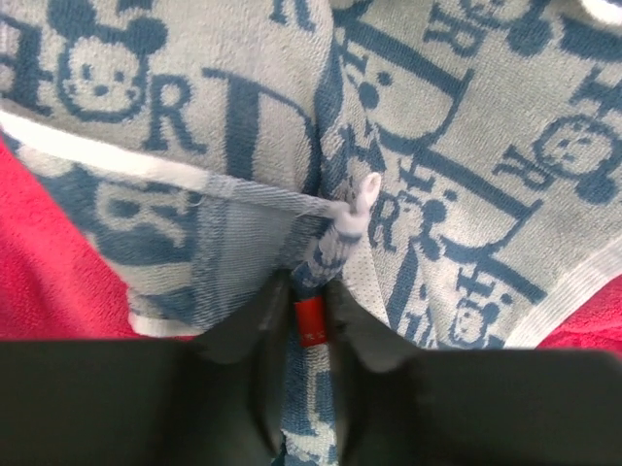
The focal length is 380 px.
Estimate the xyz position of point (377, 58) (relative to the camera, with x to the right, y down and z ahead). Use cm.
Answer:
(2.9, -8.0, 16.9)

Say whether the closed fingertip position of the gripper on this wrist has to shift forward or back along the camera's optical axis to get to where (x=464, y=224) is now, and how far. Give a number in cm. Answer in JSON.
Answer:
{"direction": "forward", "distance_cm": 4.4}

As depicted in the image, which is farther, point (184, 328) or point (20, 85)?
point (184, 328)

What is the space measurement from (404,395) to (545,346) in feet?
0.670

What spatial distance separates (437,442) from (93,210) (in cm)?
10.7

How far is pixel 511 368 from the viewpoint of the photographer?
0.033 meters

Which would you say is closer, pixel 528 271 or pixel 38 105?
pixel 38 105

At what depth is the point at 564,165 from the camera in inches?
6.17

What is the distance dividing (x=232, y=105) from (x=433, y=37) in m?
0.098

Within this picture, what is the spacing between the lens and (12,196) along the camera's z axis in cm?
11.2

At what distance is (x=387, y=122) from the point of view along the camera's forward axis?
179mm

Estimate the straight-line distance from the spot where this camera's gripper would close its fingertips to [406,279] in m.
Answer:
0.048

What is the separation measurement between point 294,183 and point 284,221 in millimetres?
14

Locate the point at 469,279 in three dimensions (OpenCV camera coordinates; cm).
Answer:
(8.2, 2.2, 19.6)

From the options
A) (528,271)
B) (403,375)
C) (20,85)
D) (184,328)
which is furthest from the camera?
(528,271)

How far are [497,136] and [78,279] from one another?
0.569 ft

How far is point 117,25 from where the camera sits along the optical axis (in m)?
0.104

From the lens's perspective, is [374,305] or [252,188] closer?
[252,188]

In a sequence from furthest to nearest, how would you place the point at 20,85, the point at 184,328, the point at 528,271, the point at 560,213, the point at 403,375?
the point at 528,271
the point at 560,213
the point at 184,328
the point at 20,85
the point at 403,375

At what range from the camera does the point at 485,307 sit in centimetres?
20.0

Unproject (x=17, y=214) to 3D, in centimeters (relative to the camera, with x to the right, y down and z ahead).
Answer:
(-8.9, -0.7, 11.3)

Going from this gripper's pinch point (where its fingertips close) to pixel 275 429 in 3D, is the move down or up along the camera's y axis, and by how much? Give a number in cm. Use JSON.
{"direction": "down", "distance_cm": 3.3}

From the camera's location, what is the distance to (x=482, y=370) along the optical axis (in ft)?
0.109

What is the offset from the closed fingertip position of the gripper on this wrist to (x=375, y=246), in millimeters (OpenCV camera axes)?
(29, -15, 12)

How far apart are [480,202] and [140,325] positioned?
16.1 centimetres

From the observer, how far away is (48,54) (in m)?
0.099

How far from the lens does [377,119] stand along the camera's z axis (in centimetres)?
17.9
